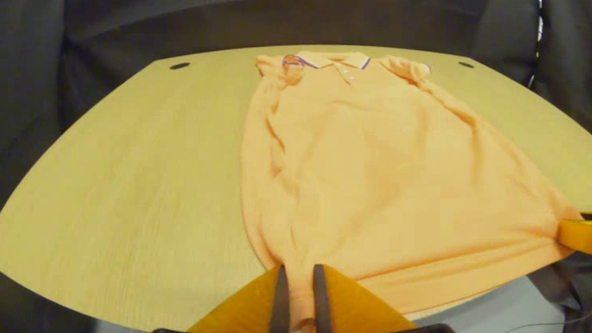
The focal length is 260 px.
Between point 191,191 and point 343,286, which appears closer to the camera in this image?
point 343,286

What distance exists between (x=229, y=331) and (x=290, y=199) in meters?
0.148

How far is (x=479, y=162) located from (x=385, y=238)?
6.80 inches

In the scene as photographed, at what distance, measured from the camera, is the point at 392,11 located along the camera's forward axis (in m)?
0.644

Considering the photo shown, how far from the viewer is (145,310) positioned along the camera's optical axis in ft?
0.432

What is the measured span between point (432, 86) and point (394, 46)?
43.4 centimetres

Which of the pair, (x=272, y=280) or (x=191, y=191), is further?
(x=191, y=191)

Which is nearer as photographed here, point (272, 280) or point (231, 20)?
point (272, 280)

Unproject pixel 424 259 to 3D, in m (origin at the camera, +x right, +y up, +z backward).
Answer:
(0.096, -0.080, -0.162)

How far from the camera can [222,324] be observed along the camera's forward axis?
80 mm

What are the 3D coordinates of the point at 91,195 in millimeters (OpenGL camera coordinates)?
(-235, -40, -221)

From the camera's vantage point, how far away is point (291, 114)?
0.349 meters

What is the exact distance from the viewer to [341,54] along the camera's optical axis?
23.04 inches

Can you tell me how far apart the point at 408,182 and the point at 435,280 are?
11.2 cm

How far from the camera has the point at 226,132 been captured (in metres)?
0.318

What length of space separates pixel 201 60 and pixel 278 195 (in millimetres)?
629

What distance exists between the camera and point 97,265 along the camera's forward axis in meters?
0.154

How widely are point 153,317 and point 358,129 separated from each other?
0.306 metres

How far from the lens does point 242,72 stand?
52.2 centimetres

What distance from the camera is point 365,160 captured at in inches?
10.28

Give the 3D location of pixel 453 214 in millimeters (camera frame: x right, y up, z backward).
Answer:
(141, -49, -193)

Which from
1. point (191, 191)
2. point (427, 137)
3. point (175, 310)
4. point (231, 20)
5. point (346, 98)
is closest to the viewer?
point (175, 310)

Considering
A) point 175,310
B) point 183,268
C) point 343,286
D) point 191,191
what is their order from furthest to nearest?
point 191,191, point 183,268, point 175,310, point 343,286
